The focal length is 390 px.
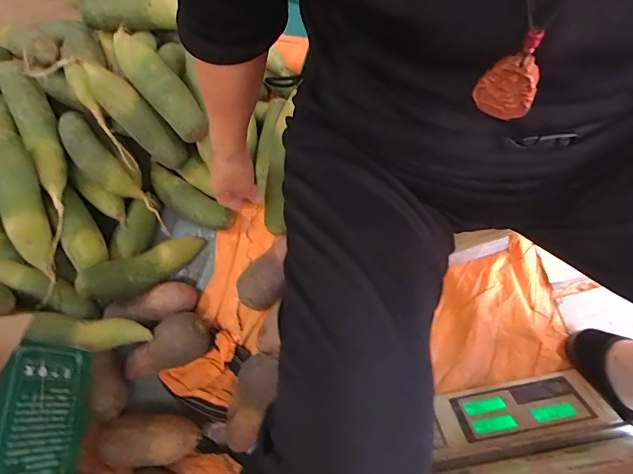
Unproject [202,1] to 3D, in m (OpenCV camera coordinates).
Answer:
(-0.092, -0.192, 0.321)

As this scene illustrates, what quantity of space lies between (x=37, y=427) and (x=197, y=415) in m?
0.22

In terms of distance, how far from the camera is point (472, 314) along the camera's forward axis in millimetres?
612

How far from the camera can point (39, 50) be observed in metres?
0.67

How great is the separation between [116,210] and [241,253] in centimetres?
21.6

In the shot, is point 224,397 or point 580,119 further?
point 224,397

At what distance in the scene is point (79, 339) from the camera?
1.858 feet

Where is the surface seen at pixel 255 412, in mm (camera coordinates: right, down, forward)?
(-83, 243, 544)

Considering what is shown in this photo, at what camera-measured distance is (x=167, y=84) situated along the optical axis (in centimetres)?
61.4

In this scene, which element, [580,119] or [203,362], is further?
[203,362]

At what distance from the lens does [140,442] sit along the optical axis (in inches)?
21.85

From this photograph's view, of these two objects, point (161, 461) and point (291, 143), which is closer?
point (291, 143)

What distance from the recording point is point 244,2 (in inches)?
12.00

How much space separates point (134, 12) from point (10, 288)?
19.60 inches

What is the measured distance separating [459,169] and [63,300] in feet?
1.95

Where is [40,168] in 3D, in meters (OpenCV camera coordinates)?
(-0.428, -0.107, 0.631)

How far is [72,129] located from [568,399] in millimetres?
838

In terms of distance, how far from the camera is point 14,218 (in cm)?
60.1

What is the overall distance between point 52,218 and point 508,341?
0.75 meters

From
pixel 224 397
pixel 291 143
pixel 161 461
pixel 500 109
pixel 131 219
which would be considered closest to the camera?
pixel 500 109

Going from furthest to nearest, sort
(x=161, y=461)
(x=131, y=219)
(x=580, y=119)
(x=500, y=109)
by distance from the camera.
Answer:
(x=131, y=219) → (x=161, y=461) → (x=580, y=119) → (x=500, y=109)

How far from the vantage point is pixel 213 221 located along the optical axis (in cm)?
68.9

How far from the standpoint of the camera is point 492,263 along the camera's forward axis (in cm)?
64.8
